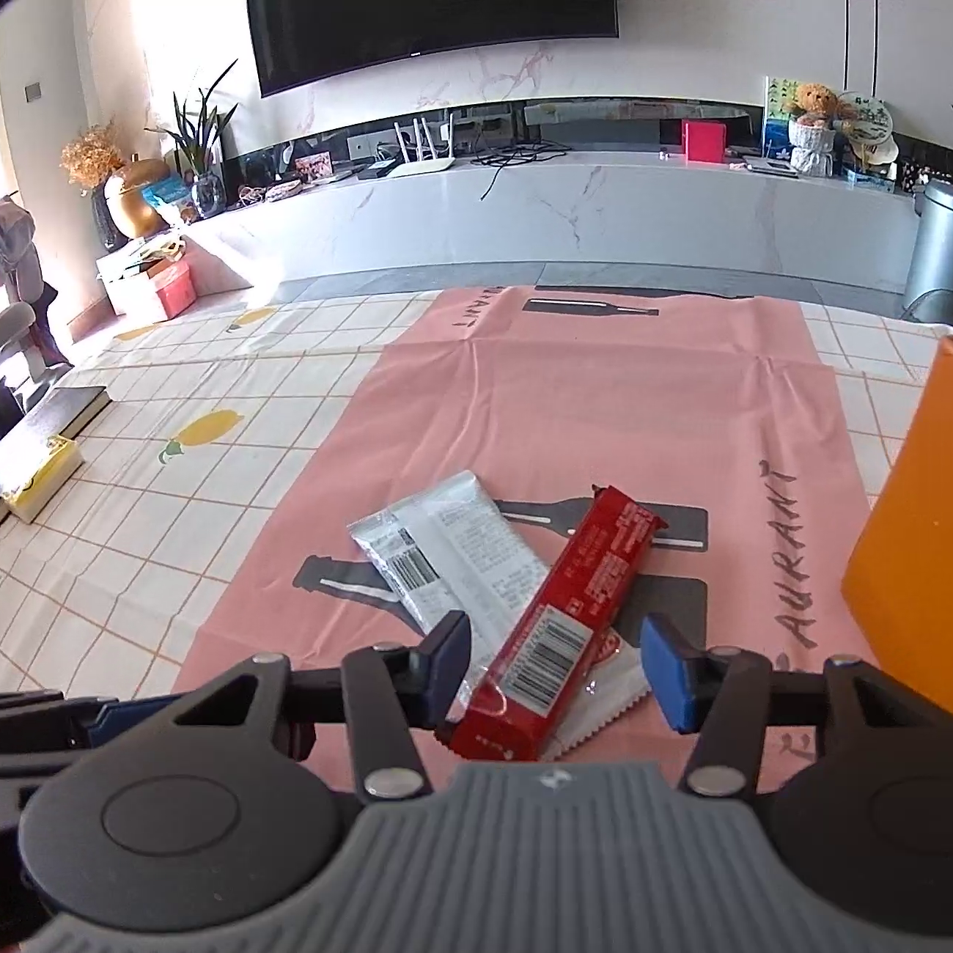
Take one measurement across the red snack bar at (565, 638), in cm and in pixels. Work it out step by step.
Actual size ≈ 2.8 cm
Endpoints: (524, 613), (596, 657)
Size in the image = √((596 - 524)² + (657 - 613)²) = 84 px
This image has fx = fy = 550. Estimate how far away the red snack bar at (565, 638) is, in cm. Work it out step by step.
Distance from the camera = focal length · actual size / size in the image = 550 · 2.8 / 84 = 18.3 cm
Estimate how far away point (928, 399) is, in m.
0.138
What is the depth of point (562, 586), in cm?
19.0
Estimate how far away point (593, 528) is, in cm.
20.9
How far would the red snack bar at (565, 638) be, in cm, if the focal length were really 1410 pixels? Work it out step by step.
Distance from the camera = focal length · actual size / size in the image = 1410 · 2.8 / 84 = 47.0 cm
